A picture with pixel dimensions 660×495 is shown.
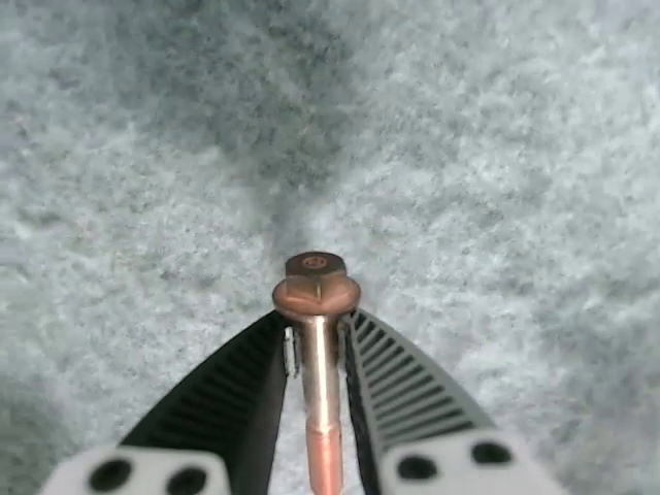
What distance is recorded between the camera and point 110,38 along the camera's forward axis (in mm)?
131

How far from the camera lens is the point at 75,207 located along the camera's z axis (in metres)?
0.15

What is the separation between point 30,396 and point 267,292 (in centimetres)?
9.4

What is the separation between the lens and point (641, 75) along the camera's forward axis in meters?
0.14

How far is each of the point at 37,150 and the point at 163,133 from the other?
38 millimetres

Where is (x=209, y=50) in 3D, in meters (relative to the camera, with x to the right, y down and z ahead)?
(-0.034, -0.057, 0.133)

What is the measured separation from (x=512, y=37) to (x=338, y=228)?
7.7 centimetres

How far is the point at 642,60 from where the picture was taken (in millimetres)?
142

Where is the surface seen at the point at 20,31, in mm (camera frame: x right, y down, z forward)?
(-86, -61, 129)

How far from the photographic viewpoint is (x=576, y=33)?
5.43 inches

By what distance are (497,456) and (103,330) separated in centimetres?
13.5

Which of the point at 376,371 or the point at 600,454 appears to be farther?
the point at 600,454

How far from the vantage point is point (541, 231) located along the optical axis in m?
0.16

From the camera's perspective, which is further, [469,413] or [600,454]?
[600,454]

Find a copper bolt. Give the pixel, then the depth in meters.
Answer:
(316, 292), 0.114 meters

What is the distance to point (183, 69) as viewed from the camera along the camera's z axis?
0.14 m

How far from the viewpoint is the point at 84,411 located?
0.555 ft

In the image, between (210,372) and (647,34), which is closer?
(210,372)
